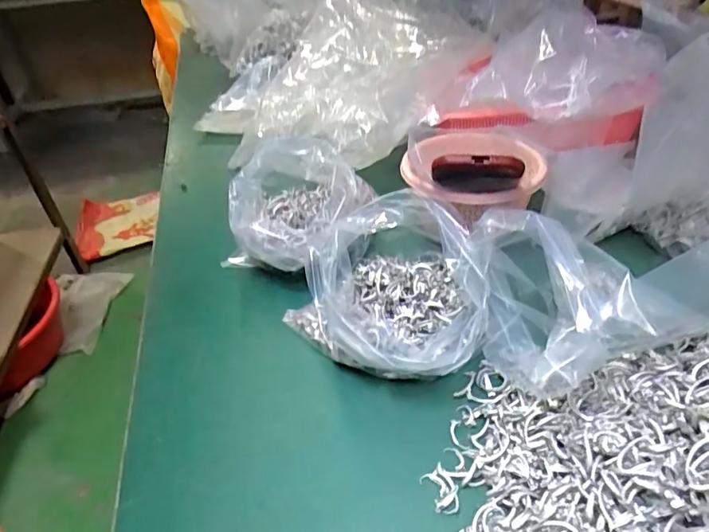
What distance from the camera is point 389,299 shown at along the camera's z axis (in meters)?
0.44

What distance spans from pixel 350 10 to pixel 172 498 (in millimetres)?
704

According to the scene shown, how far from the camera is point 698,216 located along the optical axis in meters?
0.53

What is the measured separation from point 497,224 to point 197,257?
0.35 metres

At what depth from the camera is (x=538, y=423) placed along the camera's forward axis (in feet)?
1.18

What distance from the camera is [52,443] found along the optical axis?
1240 millimetres

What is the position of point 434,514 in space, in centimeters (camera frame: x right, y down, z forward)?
(5.2, 16.2, 34.1)

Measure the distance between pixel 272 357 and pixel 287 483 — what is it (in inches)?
4.56

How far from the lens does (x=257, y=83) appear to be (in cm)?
82.2

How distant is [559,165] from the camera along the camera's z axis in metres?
0.58

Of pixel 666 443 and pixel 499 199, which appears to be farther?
pixel 499 199

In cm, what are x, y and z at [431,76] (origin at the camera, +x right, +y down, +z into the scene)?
(10.0, -24.7, 68.0)

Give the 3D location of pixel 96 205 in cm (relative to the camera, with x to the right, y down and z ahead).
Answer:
(-97.5, -22.8, 197.2)

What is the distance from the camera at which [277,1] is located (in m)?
0.93

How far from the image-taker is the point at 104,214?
194.7 centimetres

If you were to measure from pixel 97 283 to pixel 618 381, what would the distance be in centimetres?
163.5

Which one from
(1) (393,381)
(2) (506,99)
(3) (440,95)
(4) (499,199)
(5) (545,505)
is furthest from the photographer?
(3) (440,95)

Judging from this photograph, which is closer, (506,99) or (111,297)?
(506,99)

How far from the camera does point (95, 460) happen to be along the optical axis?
1.22 meters

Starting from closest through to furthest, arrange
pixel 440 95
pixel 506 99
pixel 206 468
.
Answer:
pixel 206 468
pixel 506 99
pixel 440 95

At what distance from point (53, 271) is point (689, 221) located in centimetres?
177.6

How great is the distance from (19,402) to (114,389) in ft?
0.76

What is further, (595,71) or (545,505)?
(595,71)
